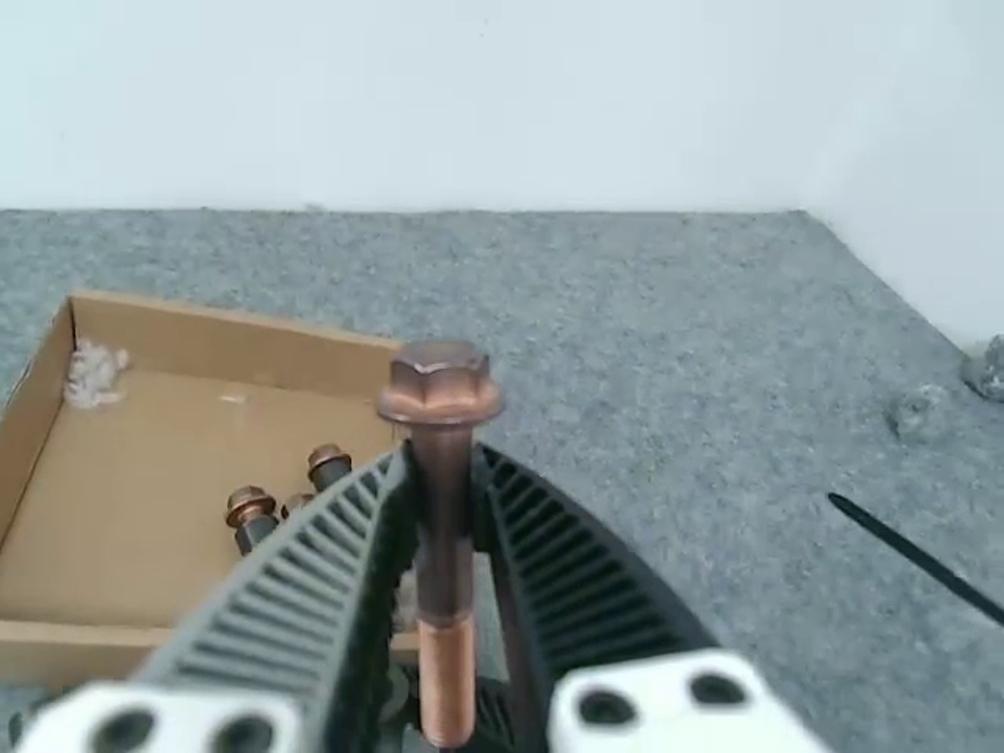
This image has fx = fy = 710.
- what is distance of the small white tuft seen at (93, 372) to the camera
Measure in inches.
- 12.3 inches.
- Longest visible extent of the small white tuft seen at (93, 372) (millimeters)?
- 29 millimeters.
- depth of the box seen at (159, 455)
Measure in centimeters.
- 30.9 centimeters.
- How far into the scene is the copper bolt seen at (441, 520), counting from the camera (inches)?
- 4.6 inches.
